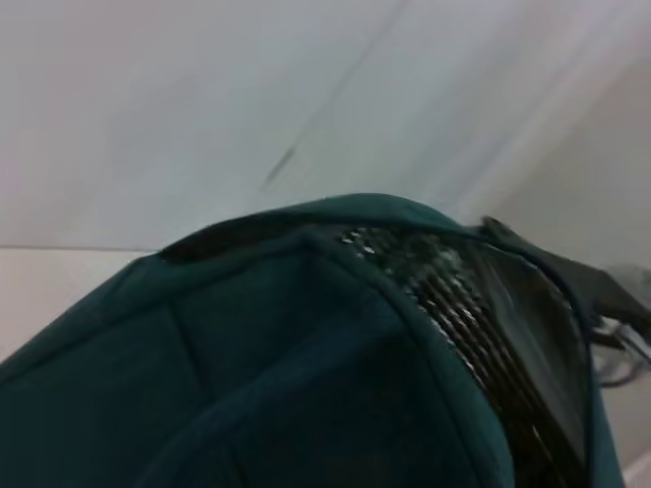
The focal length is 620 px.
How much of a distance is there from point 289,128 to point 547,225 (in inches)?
47.23

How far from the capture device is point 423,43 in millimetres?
660

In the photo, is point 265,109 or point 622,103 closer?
point 265,109

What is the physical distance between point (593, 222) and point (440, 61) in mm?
1032

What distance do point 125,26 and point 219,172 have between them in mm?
201

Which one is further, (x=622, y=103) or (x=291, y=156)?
(x=622, y=103)

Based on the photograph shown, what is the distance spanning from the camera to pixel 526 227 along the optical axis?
1.634m

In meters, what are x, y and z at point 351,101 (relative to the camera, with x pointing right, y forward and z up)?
(0.034, 0.641, 0.151)

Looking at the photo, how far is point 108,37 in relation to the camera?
1.229 feet

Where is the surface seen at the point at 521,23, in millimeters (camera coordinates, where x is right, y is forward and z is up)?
(261, 806, 288)

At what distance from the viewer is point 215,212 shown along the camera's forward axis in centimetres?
61.2

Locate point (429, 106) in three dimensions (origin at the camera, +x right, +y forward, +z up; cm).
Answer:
(14.2, 79.5, 18.1)

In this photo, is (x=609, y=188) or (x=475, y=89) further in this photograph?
(x=609, y=188)

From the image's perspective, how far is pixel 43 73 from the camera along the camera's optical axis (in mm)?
362

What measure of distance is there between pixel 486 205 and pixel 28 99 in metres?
1.265

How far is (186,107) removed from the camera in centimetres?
46.8

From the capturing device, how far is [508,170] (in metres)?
1.377

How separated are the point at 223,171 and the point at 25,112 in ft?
0.703

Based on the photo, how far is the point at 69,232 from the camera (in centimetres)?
48.3

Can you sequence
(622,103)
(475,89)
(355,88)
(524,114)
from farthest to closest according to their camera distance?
(622,103) > (524,114) > (475,89) > (355,88)

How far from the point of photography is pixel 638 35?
130.1cm

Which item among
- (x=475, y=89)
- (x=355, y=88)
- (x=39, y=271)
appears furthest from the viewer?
(x=475, y=89)

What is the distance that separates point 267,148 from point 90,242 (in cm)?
18.4
